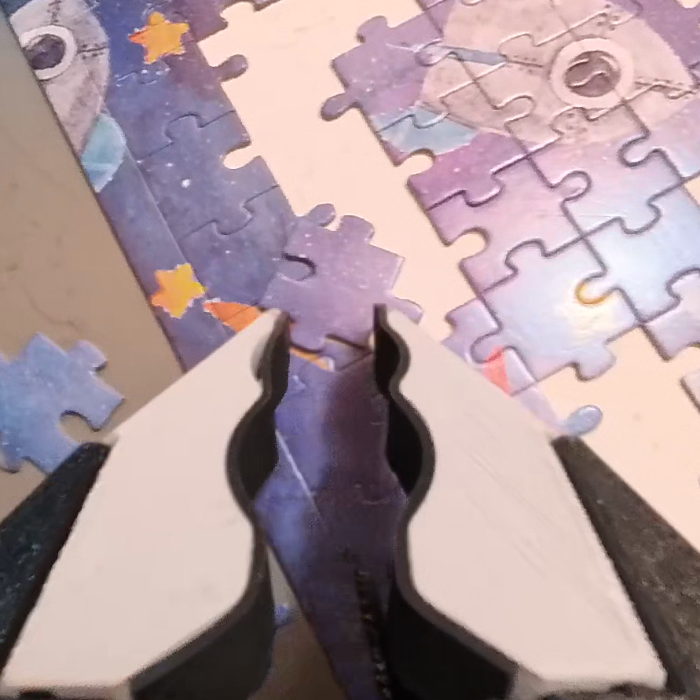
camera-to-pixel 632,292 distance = 17 cm
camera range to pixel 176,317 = 17 cm
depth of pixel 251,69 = 19 cm
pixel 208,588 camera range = 7 cm
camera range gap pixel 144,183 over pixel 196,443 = 9 cm
